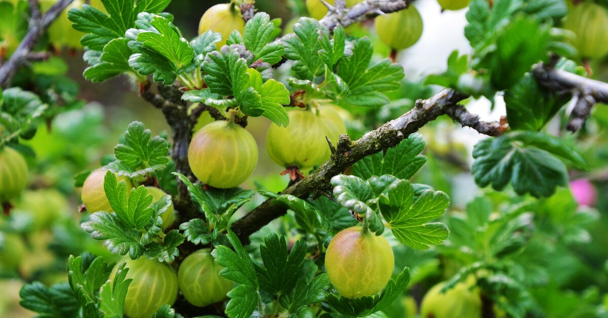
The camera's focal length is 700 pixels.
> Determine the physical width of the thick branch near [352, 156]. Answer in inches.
About 0.3 in
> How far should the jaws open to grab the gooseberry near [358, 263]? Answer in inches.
About 0.8 in
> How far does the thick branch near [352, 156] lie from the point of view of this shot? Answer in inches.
About 8.1 in
